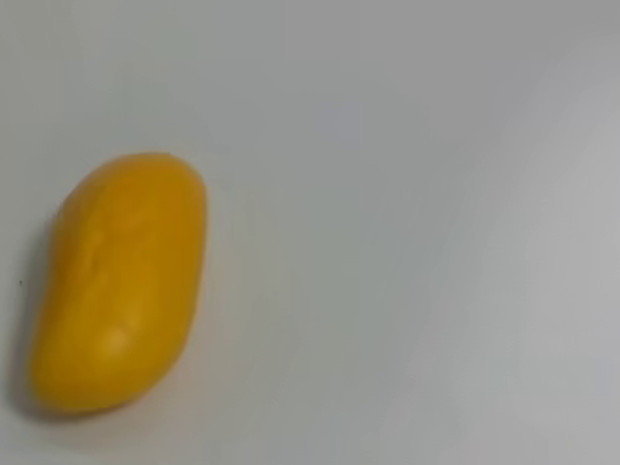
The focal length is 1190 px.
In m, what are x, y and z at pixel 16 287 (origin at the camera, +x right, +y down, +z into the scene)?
(-0.117, 0.022, 0.470)

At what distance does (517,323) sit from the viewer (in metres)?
0.483

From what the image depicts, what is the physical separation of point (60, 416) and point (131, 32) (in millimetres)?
226

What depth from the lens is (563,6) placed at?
62.6 cm

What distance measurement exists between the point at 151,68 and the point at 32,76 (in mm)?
56

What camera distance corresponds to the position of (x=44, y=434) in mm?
426

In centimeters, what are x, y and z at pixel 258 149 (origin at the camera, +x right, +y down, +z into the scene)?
(-2.3, -3.7, 53.9)

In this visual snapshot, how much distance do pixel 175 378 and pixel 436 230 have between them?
5.33 inches

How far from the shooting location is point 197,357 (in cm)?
45.7

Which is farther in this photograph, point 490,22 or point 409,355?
point 490,22

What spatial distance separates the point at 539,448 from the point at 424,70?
0.214 meters

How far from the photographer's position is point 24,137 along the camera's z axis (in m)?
0.529

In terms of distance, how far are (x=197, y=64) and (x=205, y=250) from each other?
0.119 metres

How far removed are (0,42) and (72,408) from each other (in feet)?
0.747

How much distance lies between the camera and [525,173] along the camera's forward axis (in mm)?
542

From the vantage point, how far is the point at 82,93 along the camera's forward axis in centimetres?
55.2

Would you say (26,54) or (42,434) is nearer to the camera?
(42,434)

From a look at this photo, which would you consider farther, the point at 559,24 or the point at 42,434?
the point at 559,24

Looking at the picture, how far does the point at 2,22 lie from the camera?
581 mm

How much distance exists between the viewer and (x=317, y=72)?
57.8 centimetres

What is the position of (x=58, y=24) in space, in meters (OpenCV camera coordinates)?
(-0.123, -0.102, 0.585)
